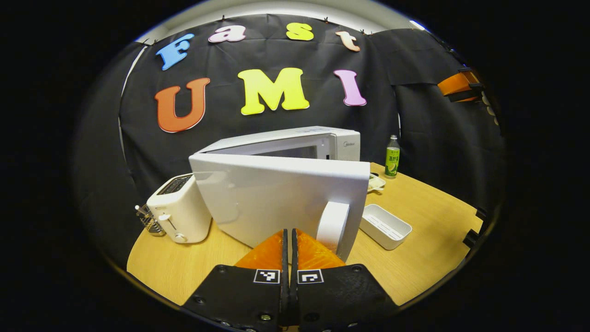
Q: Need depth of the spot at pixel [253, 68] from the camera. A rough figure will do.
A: 22 inches
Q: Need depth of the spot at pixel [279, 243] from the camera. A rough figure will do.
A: 4 inches
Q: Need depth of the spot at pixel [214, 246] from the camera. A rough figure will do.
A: 11 inches
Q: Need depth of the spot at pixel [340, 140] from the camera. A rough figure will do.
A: 13 inches
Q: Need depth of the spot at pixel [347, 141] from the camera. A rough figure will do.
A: 13 inches
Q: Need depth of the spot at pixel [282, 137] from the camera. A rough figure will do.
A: 12 inches
